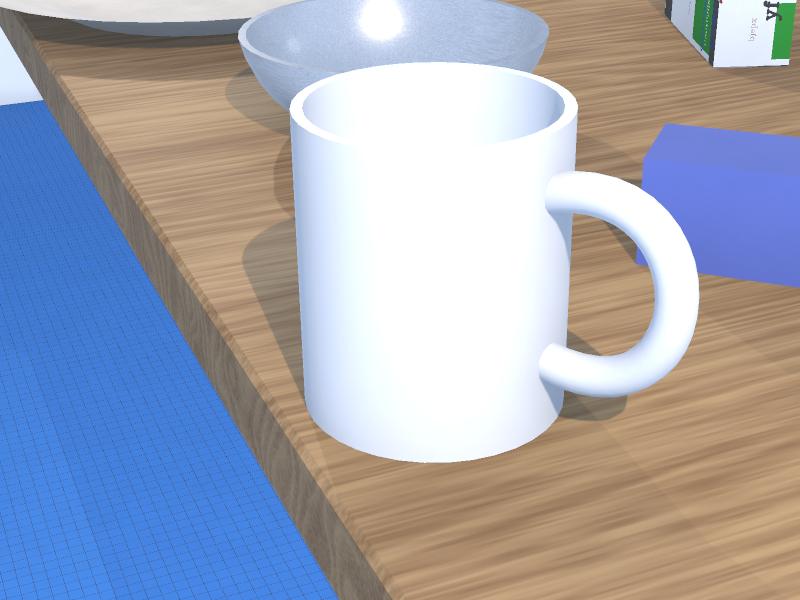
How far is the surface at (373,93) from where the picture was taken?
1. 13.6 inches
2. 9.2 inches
1. 13.6 inches
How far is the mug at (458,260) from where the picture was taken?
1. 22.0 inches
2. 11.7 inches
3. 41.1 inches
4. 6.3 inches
2. 11.7 inches
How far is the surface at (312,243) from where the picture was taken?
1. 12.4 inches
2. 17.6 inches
1. 12.4 inches
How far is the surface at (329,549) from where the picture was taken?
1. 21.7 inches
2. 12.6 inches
2. 12.6 inches
